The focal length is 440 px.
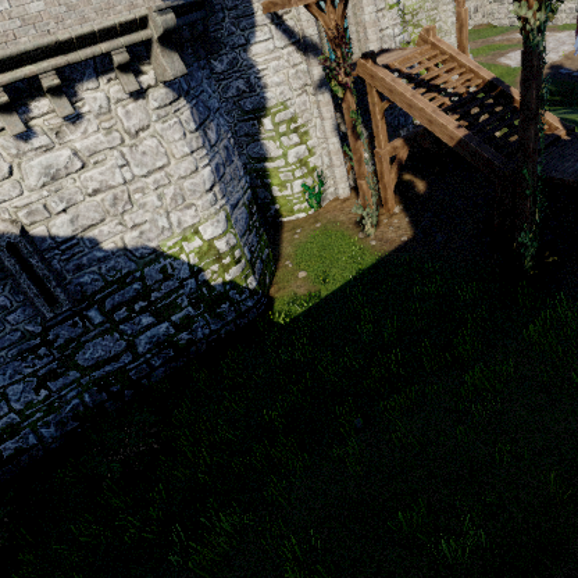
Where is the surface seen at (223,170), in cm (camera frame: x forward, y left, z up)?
(1287, 184, 337)

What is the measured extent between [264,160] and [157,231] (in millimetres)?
7864

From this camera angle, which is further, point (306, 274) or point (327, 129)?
point (327, 129)

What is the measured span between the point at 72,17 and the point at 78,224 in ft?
13.7

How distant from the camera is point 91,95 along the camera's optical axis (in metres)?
9.88

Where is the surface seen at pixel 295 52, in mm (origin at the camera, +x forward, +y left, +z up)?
(16521, -285, 8673)

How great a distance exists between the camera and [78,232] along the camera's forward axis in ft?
35.0

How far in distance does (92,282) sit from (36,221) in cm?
187

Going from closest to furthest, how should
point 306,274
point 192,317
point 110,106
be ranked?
point 110,106 → point 192,317 → point 306,274

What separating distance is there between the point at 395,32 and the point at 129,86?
1336 centimetres

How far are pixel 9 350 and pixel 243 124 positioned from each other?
37.4ft

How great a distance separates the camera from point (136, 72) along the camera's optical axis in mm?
10223

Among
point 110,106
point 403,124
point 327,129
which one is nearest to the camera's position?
point 110,106

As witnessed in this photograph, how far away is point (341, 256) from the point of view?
52.5 feet

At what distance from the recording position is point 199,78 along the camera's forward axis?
478 inches

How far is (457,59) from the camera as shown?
15161mm

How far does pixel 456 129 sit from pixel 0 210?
1199cm

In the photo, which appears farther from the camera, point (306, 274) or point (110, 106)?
point (306, 274)

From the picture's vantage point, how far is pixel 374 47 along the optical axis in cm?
1778

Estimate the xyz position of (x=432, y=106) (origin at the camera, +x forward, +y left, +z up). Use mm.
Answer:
(13675, -4488, 5637)

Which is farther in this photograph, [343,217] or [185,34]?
[343,217]

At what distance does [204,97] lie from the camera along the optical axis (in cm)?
1232

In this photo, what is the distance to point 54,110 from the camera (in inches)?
377
